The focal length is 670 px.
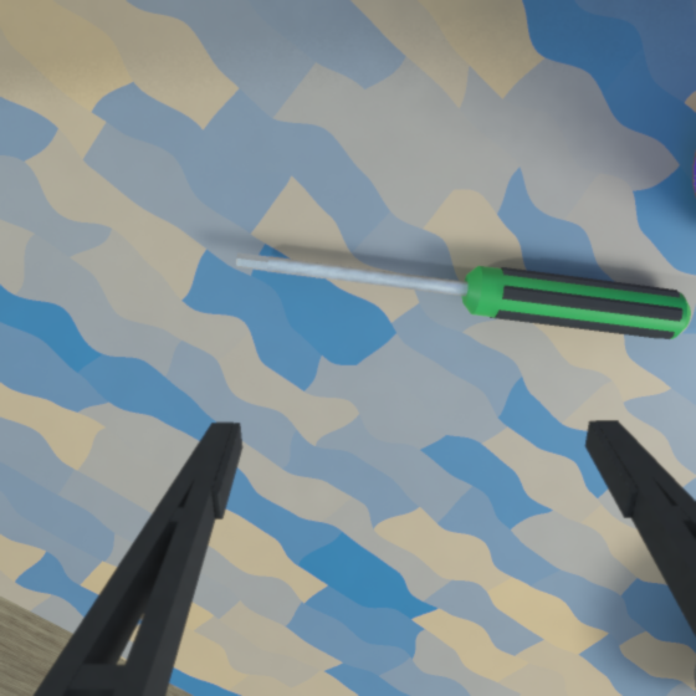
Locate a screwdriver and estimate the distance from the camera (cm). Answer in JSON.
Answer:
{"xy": [523, 296], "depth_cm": 21.1}

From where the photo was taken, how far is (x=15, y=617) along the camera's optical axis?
4.832ft

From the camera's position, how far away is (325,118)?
203 millimetres

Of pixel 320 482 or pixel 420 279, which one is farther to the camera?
pixel 320 482

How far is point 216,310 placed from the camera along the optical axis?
23.0 centimetres

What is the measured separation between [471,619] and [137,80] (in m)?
0.250

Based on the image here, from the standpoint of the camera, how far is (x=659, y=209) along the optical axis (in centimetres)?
21.7

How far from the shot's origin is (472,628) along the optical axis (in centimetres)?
29.5

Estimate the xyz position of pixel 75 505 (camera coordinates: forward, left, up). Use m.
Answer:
(0.264, 0.108, -0.062)

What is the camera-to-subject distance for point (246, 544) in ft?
0.898

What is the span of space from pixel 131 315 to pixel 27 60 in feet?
0.272

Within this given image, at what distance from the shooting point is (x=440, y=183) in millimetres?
212

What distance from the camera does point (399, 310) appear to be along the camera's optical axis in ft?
0.756

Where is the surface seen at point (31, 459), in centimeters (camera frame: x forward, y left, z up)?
(25.4, 12.1, -4.3)

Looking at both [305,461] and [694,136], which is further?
[305,461]

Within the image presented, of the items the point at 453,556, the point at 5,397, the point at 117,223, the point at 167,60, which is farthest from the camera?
the point at 453,556

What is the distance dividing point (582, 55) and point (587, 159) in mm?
31

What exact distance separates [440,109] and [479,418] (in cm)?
11.1
